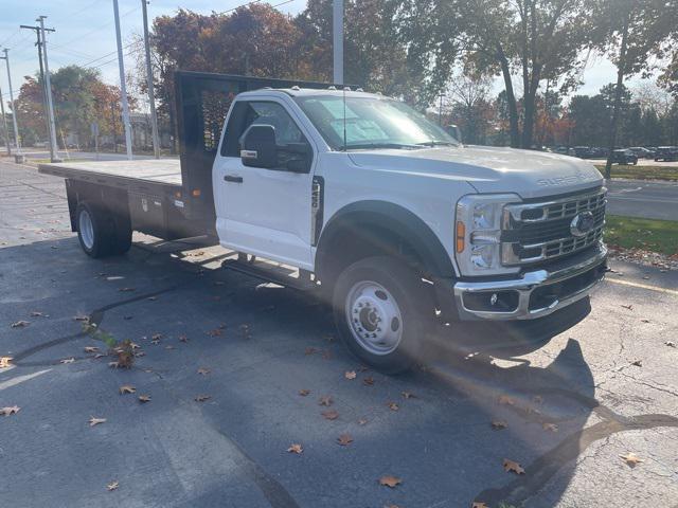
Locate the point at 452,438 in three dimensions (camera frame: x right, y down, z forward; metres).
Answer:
(0.75, 1.21, 3.65)

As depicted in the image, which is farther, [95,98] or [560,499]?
[95,98]

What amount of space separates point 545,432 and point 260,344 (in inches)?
105

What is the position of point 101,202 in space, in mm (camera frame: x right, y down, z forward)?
(-3575, -772, 8383)

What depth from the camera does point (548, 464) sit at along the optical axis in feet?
11.0

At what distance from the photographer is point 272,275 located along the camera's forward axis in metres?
5.53

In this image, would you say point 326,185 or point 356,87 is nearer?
point 326,185

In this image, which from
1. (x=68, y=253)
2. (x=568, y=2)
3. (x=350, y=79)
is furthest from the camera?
(x=350, y=79)

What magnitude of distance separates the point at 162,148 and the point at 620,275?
190 feet

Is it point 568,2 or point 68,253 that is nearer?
point 68,253

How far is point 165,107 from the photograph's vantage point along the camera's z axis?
4856cm

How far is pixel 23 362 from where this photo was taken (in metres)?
4.89

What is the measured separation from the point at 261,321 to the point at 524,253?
9.95 ft

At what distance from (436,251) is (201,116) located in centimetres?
375

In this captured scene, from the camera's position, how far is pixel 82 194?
891 centimetres

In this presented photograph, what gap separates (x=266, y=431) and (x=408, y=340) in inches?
49.8

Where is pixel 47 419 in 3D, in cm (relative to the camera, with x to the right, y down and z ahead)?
(-205, 117, 392)

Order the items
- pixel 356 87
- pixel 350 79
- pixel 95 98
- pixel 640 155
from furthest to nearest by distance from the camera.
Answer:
pixel 95 98 → pixel 640 155 → pixel 350 79 → pixel 356 87

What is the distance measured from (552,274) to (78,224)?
767 cm

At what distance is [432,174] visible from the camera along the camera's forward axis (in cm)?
412

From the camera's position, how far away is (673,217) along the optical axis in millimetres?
13117

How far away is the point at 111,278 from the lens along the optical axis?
25.2ft

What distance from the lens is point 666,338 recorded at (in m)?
5.27
